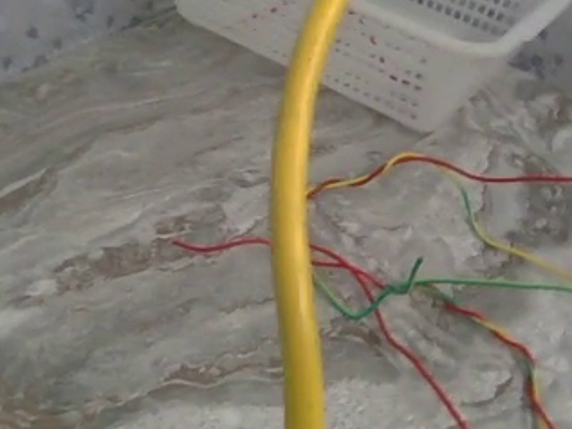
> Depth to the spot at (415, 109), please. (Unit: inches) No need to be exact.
22
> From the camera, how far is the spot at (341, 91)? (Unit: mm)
596
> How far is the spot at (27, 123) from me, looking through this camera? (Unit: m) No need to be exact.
0.52
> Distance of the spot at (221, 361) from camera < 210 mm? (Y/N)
N
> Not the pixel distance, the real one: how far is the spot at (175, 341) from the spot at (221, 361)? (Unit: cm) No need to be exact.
3
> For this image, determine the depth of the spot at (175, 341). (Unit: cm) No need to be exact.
39
